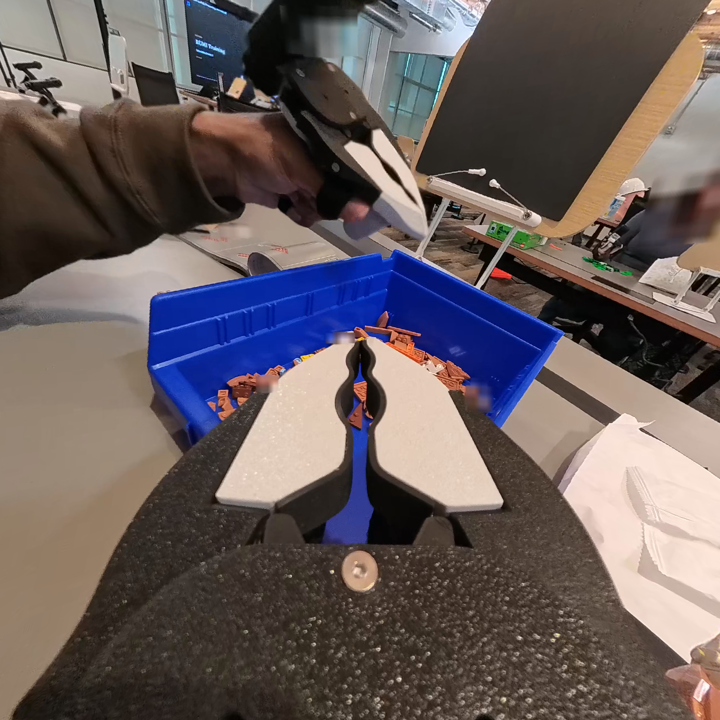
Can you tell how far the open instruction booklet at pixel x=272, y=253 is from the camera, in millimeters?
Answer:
426 millimetres.
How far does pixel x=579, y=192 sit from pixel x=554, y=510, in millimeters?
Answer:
Roughly 509 millimetres in a straight line.
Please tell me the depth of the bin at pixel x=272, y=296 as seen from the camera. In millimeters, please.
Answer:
About 269 millimetres from the camera.
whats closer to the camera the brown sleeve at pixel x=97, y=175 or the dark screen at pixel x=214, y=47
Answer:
The brown sleeve is the nearer one.
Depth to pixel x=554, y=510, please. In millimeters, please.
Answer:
I'd say 64 millimetres.
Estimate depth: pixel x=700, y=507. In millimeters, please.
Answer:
That's 225 millimetres.
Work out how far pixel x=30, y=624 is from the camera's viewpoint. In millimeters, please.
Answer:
It's roughly 146 millimetres from the lens.
